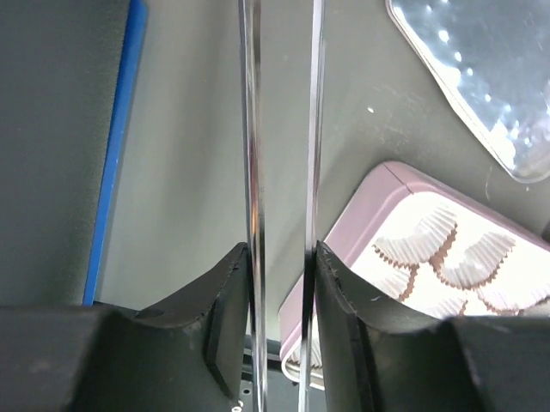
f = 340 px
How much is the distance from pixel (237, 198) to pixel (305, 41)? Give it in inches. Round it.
Roughly 5 inches in a straight line.
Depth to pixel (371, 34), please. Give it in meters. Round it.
Its depth is about 0.21 meters.
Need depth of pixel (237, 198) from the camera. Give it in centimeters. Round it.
Somewhere near 26 centimeters.
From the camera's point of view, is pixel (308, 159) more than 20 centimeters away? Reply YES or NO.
YES
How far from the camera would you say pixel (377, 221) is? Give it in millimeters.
Its depth is about 212 millimeters.
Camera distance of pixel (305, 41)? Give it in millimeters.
Roughly 212 millimeters.
